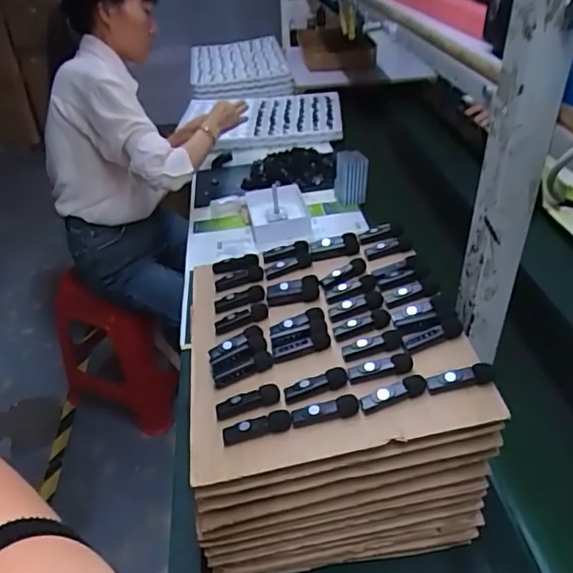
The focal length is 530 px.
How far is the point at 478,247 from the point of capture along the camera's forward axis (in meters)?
0.532

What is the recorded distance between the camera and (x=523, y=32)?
1.330 ft

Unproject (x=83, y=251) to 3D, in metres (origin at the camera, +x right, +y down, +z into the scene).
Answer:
(-0.505, -0.088, 1.316)

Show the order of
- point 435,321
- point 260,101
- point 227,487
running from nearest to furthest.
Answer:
point 227,487, point 435,321, point 260,101

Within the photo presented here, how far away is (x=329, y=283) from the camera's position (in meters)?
0.646

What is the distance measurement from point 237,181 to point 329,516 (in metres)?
1.038

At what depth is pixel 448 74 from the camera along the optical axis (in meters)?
0.639

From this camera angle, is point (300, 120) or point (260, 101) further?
point (260, 101)

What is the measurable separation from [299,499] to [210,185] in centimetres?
102.7

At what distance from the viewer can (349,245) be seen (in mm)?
706

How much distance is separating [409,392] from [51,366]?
1.772m

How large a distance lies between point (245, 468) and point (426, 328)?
0.232 metres

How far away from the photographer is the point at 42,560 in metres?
0.218

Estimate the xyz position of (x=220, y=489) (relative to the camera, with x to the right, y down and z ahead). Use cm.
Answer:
(-6.1, 18.6, 48.5)

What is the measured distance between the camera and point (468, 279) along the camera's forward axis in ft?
1.862

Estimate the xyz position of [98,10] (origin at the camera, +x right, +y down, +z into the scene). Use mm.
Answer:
(-437, -642, 1226)

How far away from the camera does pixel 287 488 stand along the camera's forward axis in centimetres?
49.5

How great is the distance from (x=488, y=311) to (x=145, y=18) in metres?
1.093

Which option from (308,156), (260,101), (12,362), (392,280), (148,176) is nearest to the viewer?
(392,280)

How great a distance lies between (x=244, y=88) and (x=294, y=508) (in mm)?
1606

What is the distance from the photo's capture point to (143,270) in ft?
4.531

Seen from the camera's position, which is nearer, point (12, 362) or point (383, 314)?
point (383, 314)
